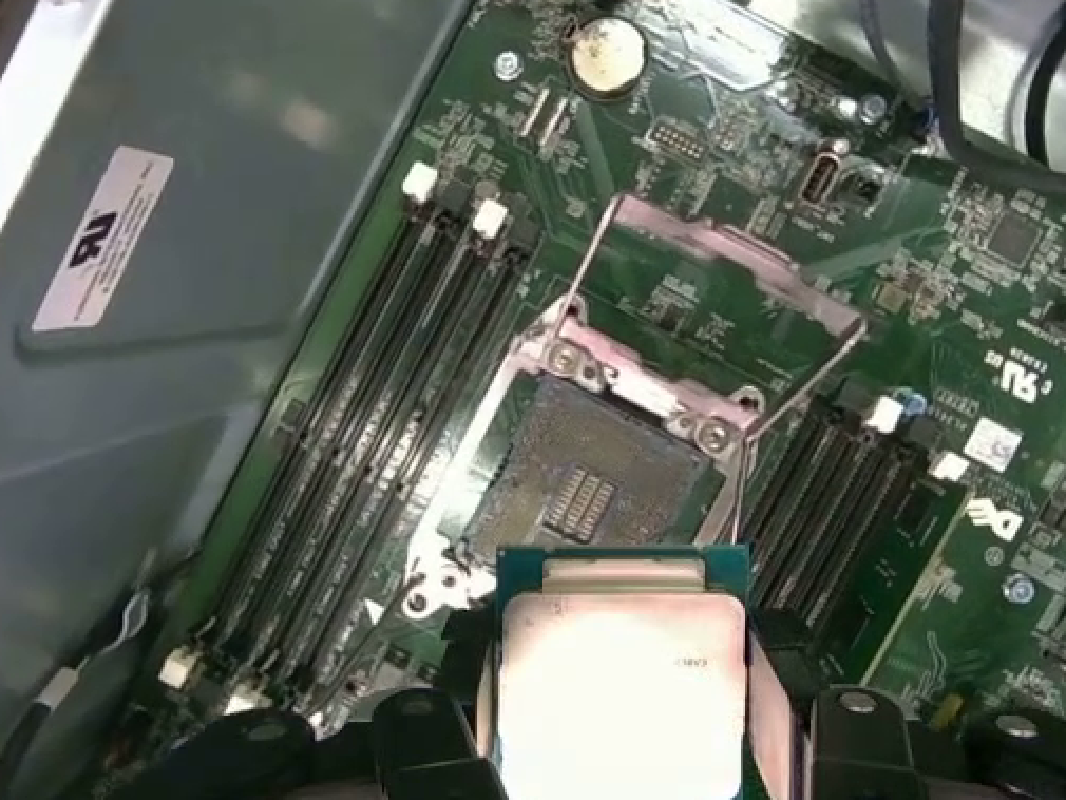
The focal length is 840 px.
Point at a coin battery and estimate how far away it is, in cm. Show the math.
Position in the image: (606, 55)
Edges: (607, 17), (607, 98)
Apparent size = 98 − 17 = 81 px
Real size ≈ 2.2 cm
Distance from the camera = focal length × real size / apparent size = 840 × 2.2 / 81 = 22.8 cm
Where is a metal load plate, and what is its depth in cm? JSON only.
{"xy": [763, 269], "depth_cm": 23.2}
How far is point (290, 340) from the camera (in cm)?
23.2
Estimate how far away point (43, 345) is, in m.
0.125
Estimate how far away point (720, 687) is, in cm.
13.9
